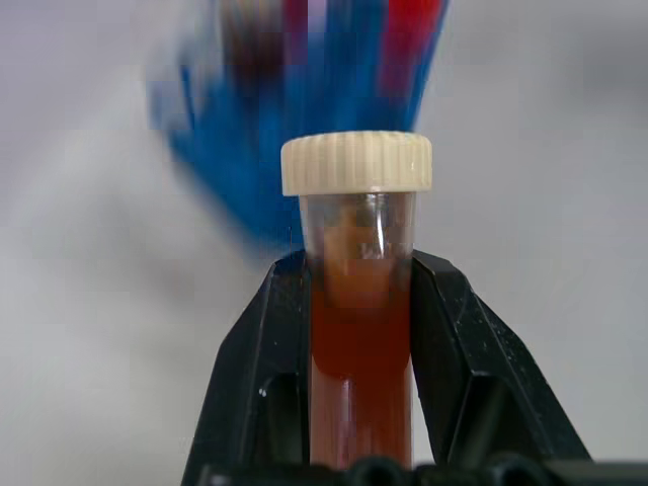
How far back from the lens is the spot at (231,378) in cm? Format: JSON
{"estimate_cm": 6.1}
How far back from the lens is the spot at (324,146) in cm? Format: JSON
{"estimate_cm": 7.8}
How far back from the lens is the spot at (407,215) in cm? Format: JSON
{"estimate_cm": 8.4}
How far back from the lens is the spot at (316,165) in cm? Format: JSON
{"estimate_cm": 7.9}
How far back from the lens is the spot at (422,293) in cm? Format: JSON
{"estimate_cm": 8.2}
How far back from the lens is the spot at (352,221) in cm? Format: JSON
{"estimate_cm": 8.0}
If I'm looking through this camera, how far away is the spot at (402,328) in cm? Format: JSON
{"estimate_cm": 8.6}
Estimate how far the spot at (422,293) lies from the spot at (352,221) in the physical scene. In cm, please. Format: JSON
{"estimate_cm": 2.1}
